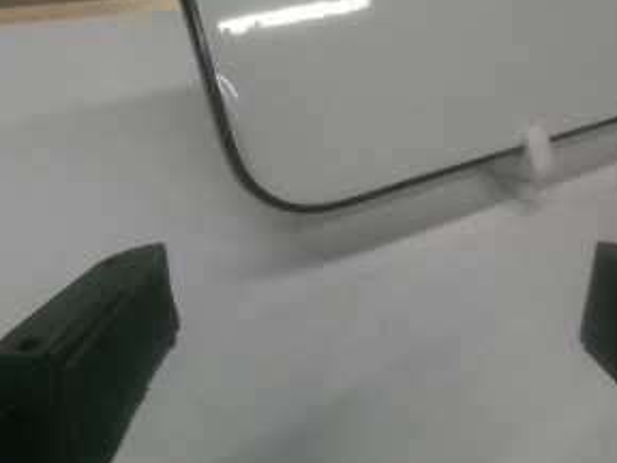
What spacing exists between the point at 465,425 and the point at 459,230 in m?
0.088

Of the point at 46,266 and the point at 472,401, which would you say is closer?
the point at 472,401

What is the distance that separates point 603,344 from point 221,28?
144 millimetres

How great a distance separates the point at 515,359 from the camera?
0.163m

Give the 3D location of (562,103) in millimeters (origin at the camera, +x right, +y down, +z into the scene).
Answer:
(120, -60, 213)

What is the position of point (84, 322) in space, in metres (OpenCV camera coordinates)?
(-0.032, 0.013, 0.068)

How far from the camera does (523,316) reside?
176 millimetres

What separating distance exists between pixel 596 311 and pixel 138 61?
0.291 meters

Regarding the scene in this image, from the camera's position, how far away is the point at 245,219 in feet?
0.676

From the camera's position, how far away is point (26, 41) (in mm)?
306

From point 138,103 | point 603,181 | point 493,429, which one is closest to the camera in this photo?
point 493,429

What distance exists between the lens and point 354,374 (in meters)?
0.158

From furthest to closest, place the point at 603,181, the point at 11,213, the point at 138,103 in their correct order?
the point at 138,103
the point at 603,181
the point at 11,213

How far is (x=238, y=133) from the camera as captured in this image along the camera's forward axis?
16.1 cm

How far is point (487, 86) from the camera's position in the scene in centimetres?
19.7

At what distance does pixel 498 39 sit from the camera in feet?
0.650

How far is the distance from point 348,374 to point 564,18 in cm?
19.0

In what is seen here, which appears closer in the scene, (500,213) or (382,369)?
(382,369)

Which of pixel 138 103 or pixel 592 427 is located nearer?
pixel 592 427

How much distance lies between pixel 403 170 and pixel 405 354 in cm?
7.1

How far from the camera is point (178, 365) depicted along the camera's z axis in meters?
0.159

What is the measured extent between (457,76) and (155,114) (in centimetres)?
16.0

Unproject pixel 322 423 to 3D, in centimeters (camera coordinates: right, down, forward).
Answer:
(0.5, 6.1, 14.6)
